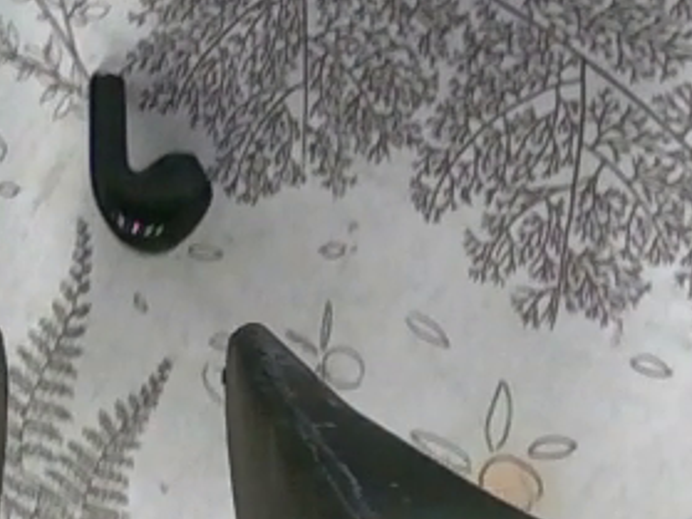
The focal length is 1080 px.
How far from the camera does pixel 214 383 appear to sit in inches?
7.26

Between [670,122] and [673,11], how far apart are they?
0.053 ft

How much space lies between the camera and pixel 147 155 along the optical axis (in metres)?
0.180

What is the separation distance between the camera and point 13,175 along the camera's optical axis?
18.3cm

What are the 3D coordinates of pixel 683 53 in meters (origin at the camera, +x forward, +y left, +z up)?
(0.168, -0.047, 0.030)

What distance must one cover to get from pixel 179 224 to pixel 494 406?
0.189 ft

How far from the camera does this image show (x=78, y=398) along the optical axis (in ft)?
0.617

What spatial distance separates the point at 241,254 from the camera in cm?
18.0

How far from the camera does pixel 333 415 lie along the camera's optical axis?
10.8 centimetres

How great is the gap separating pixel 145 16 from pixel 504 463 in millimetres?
93

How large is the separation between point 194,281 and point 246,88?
3.4 centimetres

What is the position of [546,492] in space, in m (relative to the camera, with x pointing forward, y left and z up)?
(0.181, -0.030, -0.037)

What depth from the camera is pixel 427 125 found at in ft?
0.569

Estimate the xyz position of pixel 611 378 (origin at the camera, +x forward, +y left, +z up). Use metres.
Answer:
(0.176, -0.039, -0.018)

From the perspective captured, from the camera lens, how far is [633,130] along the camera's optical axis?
170 millimetres

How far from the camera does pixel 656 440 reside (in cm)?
17.7
